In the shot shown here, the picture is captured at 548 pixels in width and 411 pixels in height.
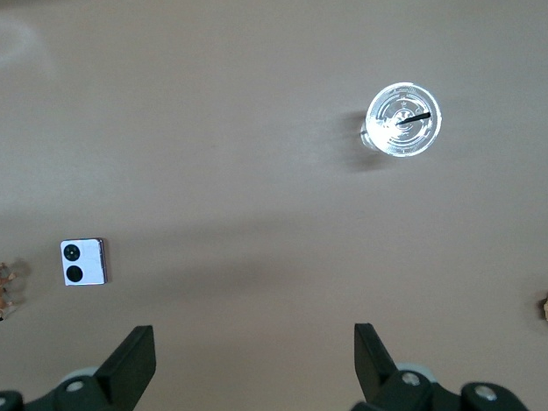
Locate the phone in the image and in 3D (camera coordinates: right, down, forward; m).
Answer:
[83,262], at (-0.348, 0.104, 0.620)

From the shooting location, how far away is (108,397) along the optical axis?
111 millimetres

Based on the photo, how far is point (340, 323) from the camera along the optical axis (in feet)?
2.02

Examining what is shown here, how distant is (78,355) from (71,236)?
23.5 cm

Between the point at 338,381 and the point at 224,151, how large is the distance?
18.63 inches

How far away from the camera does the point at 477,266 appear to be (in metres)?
0.59

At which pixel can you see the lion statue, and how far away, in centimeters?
(0, 289), 62.6 centimeters

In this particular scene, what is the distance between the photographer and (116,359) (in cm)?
11.9

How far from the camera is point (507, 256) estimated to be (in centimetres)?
58.4

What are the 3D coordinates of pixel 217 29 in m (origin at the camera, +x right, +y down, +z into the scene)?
(-0.096, -0.303, 0.581)

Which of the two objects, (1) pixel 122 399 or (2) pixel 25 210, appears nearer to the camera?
(1) pixel 122 399

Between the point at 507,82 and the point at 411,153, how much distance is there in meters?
0.27

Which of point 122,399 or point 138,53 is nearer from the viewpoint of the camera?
point 122,399

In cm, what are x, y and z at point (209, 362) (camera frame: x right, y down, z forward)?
(-12.1, 29.7, 63.9)

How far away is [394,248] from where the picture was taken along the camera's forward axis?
596 millimetres

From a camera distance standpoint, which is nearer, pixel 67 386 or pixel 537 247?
pixel 67 386

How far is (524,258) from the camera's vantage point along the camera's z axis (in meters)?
0.58

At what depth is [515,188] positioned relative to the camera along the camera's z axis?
57.2 centimetres

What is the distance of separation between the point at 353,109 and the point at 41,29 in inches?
22.40
